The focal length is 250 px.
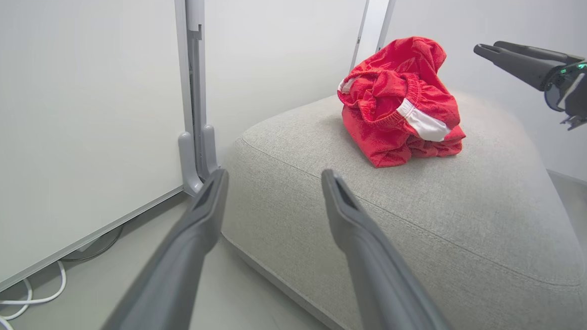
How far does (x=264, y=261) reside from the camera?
1.519 feet

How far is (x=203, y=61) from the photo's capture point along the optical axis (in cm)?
60.7

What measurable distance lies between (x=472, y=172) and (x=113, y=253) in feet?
2.500

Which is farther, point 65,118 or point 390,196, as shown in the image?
point 65,118

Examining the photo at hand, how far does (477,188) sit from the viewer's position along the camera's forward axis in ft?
1.111

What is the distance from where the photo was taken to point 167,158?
62.5 cm

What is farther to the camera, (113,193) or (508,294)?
(113,193)

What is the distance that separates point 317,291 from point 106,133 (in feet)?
1.649

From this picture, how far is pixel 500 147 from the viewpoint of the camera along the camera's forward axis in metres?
0.465

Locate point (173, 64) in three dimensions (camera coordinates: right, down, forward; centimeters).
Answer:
(-27.5, -23.1, 54.4)

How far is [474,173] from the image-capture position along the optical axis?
0.366m

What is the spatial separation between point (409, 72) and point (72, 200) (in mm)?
661

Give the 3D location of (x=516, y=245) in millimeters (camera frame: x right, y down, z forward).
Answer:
(248, 90, 274)

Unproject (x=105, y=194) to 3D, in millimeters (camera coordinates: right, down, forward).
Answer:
(-415, 65, 518)

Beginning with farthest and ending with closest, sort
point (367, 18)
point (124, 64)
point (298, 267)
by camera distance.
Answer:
point (367, 18), point (124, 64), point (298, 267)

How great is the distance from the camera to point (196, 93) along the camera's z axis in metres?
0.628

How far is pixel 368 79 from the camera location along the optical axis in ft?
1.354

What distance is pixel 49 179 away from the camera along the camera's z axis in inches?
16.42

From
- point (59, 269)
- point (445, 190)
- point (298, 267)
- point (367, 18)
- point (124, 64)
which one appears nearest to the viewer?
point (445, 190)

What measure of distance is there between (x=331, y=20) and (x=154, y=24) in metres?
0.819

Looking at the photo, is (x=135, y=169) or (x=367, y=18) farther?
(x=367, y=18)

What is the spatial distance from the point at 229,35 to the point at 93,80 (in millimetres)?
353
